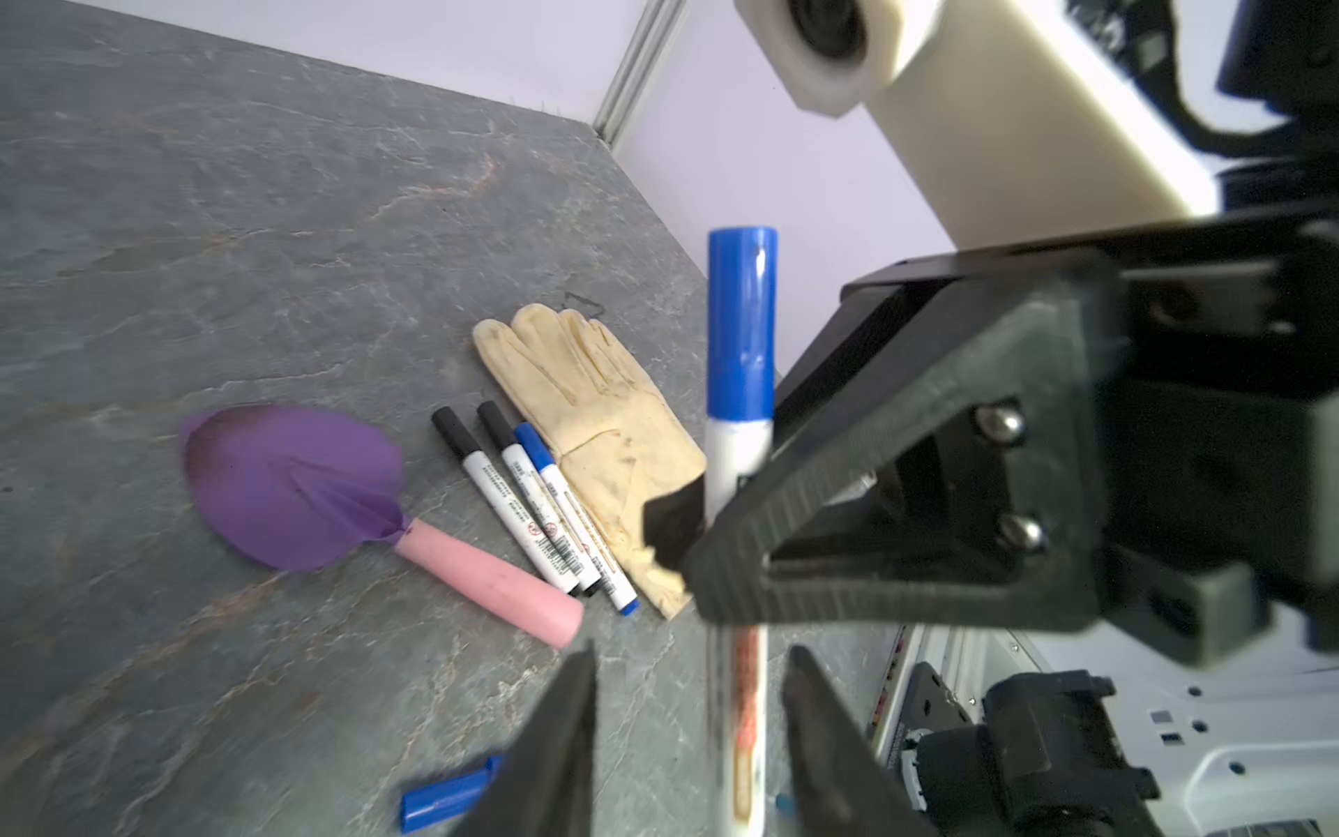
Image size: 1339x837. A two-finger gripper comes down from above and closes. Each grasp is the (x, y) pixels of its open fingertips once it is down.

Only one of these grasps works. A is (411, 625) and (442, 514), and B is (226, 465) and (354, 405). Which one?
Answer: A

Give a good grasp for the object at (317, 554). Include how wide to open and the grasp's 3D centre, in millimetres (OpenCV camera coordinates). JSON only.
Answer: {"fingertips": [[350, 594], [398, 442]], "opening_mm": 81, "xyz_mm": [-157, 48, 245]}

